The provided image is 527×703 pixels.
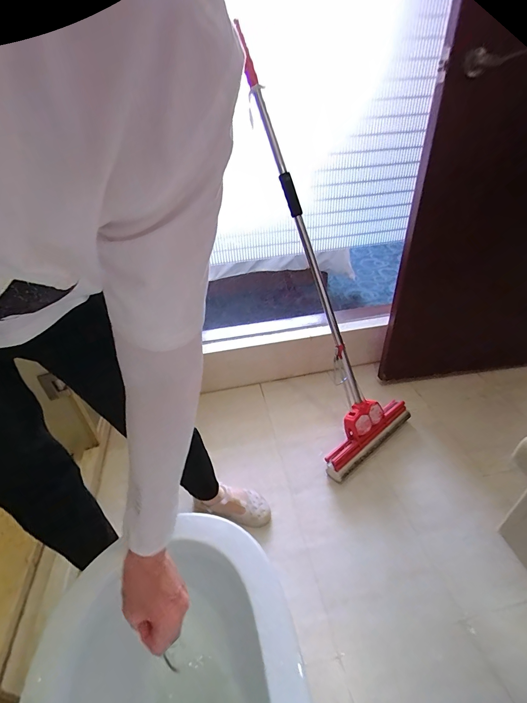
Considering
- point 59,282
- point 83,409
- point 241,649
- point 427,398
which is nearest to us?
point 59,282

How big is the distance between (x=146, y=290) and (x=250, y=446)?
3.273 feet

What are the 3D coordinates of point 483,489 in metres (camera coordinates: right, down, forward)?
(0.656, 0.411, 0.991)

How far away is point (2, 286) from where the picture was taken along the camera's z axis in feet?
0.600

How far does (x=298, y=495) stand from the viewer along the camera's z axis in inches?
38.70

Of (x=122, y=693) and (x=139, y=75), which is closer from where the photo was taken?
(x=139, y=75)

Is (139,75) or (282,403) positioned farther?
(282,403)

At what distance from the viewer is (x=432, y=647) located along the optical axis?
71.5 cm

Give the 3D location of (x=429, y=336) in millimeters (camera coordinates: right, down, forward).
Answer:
(542, -49, 1085)

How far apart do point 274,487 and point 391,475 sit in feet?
1.216

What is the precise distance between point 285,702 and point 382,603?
523mm

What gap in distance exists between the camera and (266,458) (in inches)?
43.31

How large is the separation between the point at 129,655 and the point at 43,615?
429 millimetres

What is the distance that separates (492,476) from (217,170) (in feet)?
3.924

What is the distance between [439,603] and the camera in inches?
30.28

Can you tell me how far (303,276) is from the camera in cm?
131.9

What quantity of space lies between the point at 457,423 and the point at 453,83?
99.8 cm

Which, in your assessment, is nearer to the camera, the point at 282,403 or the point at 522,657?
the point at 522,657

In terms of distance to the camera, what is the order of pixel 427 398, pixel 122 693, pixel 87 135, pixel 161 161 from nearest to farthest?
pixel 87 135 → pixel 161 161 → pixel 122 693 → pixel 427 398

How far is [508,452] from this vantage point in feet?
3.352

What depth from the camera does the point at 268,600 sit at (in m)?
0.456

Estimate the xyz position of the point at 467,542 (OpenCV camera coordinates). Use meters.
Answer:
(0.508, 0.476, 0.827)

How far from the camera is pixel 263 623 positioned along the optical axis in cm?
43.3
